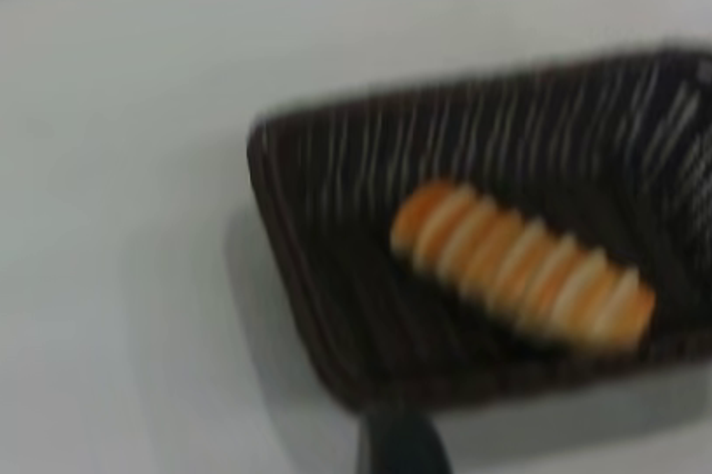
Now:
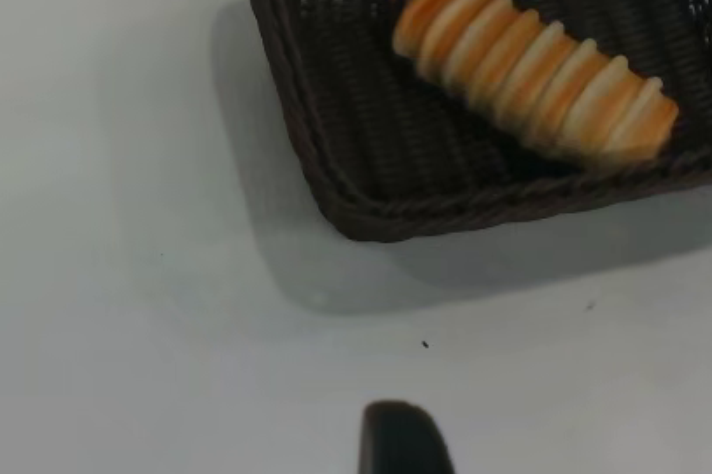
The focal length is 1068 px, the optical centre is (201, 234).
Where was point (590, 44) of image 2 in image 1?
[570, 239]
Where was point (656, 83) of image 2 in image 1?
[634, 273]
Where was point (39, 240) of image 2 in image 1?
[71, 430]
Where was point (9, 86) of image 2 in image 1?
[45, 288]
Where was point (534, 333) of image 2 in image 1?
out of view
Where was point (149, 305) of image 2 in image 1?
out of view
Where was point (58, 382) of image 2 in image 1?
out of view
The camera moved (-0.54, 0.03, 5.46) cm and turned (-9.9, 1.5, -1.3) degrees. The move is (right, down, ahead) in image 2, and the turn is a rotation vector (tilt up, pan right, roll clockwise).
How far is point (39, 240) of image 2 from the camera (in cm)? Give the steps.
Same point in image 1: (71, 430)
Lens distortion: small
Without the rotation = (71, 430) rotated by (9.9, -1.5, 1.3) degrees = (43, 240)
Shift in x = 43 - 39 = 4 px, too small to triangulate
Depth by eye ≈ 55.6 cm
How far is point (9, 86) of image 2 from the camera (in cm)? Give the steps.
Same point in image 1: (45, 288)
Lens distortion: small
Without the rotation = (45, 288) rotated by (9.9, -1.5, 1.3) degrees = (16, 99)
Shift in y = 99 - 86 = 13 px
Pixels from centre = 99 - 234 = -135 px
Depth = (focal length · move down - pixels from centre · move ahead) / shift = (1068 · 0.03 - (-135) · 5.46) / 13 = (32.04 - (-737.1)) / 13 = 769.14 / 13 = 59.2 cm
